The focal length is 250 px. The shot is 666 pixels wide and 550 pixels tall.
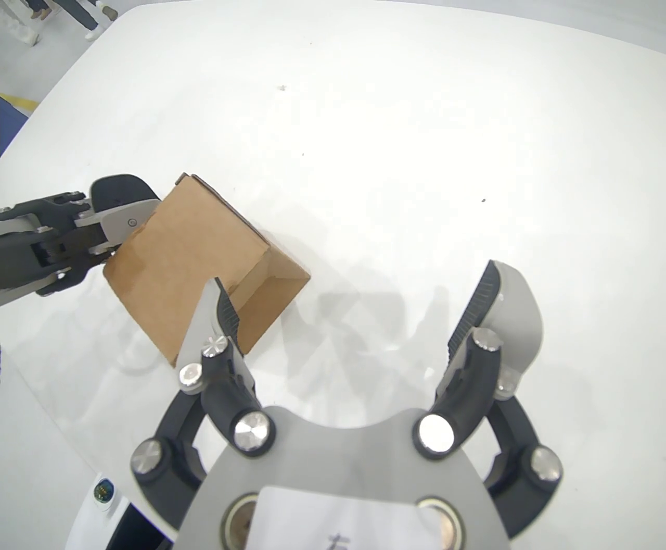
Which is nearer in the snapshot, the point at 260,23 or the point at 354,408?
the point at 354,408

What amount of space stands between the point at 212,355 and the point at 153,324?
0.09m

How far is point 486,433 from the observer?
0.508 ft

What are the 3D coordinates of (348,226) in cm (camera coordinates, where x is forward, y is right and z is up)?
(21.7, 0.8, 3.0)

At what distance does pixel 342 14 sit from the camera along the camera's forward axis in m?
0.31

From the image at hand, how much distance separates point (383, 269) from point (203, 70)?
376mm

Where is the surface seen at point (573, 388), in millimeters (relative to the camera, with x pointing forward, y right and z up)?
(154, 152, -84)

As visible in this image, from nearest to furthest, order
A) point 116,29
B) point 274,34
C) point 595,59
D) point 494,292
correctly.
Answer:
point 494,292
point 595,59
point 274,34
point 116,29

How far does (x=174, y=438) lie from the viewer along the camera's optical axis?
65mm

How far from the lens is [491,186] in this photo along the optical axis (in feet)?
0.68

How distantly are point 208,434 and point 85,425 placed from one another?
0.425 ft

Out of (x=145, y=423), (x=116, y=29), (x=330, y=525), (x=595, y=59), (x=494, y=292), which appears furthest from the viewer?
(x=116, y=29)

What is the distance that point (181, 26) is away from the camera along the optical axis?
1.261 ft

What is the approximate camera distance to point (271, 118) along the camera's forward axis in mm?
274

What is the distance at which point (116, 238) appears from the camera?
144 mm

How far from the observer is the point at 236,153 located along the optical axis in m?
0.27

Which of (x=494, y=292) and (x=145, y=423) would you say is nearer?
(x=494, y=292)

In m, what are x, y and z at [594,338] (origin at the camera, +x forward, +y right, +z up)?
(0.161, 0.173, -0.054)

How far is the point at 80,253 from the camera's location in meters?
0.13

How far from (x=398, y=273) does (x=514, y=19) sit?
33.0 cm

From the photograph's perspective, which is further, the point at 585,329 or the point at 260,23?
the point at 260,23

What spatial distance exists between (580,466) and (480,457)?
0.204 feet

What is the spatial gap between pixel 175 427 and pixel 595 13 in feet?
1.63
